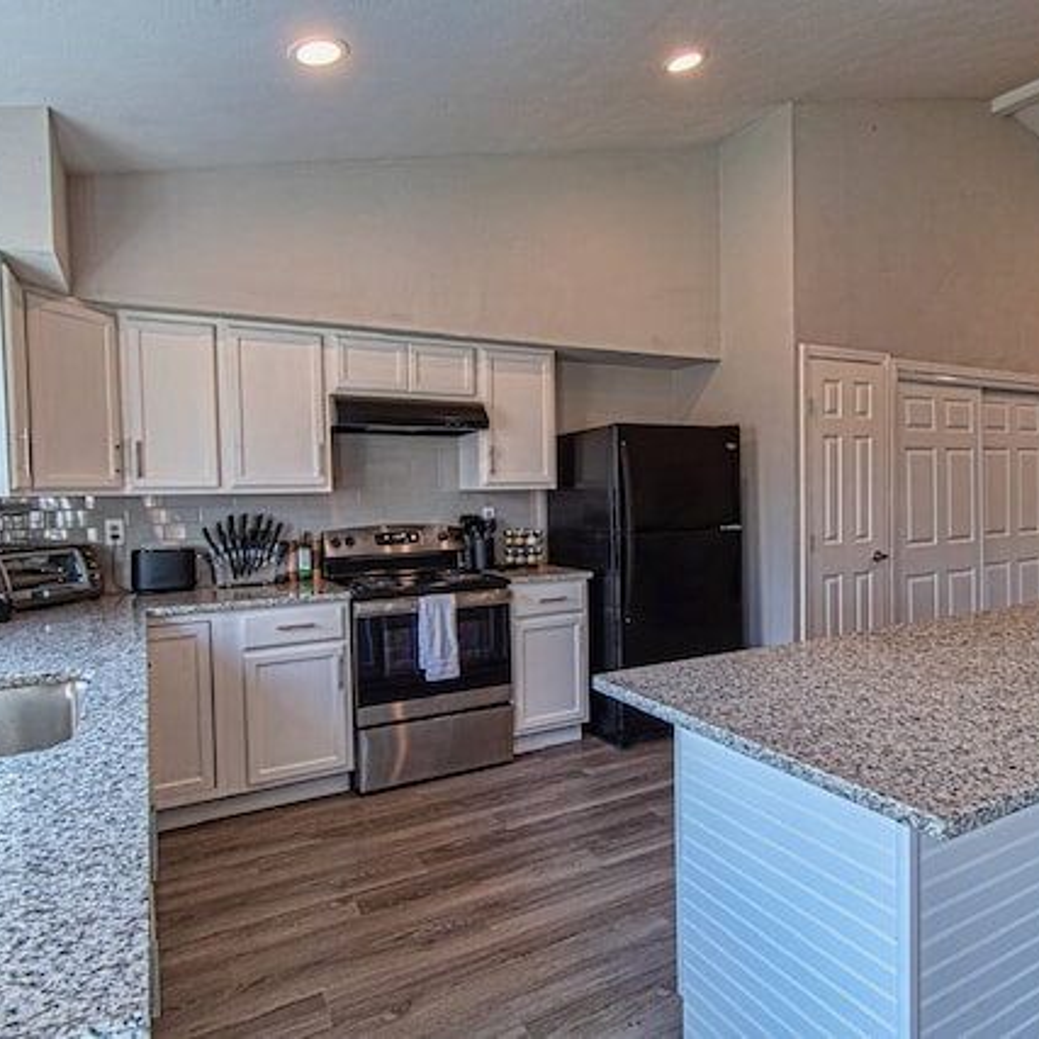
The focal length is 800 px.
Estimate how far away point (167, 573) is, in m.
3.490
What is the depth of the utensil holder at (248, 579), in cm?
373.6
